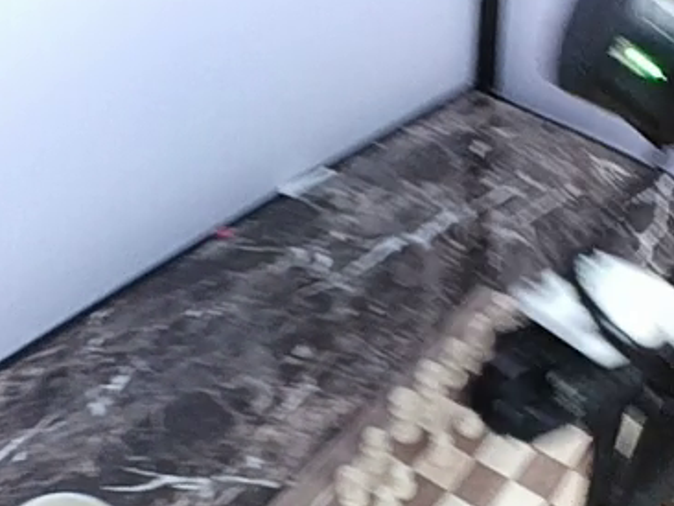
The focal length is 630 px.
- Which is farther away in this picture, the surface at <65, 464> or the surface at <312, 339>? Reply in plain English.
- Of the surface at <65, 464> and the surface at <312, 339>, the more remote from the camera is the surface at <312, 339>.
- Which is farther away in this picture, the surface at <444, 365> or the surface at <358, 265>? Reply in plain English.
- Of the surface at <444, 365> and the surface at <358, 265>, the more remote from the camera is the surface at <358, 265>.
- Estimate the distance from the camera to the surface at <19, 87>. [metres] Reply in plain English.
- The surface at <19, 87> is at a depth of 0.448 m.
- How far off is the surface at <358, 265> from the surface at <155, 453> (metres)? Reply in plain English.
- The surface at <155, 453> and the surface at <358, 265> sit about 0.252 m from each other.
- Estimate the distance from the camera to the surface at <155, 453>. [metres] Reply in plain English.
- The camera is separated from the surface at <155, 453> by 0.449 m.
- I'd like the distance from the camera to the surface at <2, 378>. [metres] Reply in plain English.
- Judging by eye, the surface at <2, 378> is 0.507 m from the camera.
